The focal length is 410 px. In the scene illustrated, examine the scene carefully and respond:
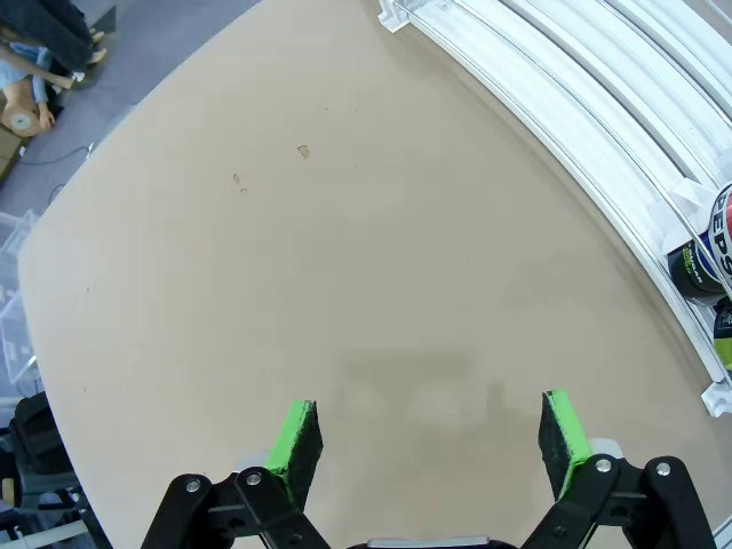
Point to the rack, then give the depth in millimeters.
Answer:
[595,102], 233 millimeters

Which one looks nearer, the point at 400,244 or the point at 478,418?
the point at 478,418

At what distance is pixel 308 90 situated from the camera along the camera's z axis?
30.0cm

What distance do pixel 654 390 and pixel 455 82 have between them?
9.69 inches

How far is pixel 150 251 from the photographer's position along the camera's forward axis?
0.319 metres

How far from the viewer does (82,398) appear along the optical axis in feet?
1.059

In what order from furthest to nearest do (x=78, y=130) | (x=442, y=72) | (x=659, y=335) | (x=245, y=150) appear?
(x=78, y=130), (x=245, y=150), (x=442, y=72), (x=659, y=335)

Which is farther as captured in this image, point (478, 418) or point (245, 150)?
point (245, 150)

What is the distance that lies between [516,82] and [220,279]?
25.4cm

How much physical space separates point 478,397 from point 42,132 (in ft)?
9.010

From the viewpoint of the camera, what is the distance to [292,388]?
0.879 feet

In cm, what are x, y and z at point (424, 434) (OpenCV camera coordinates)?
(3.8, 9.6, 24.1)

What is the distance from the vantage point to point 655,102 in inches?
8.68

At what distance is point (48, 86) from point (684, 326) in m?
2.908

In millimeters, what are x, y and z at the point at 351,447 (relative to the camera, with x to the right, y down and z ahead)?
(-8, 109, 252)

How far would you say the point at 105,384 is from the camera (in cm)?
31.5

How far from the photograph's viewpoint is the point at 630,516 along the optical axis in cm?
8.0

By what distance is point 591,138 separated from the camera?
23.0cm
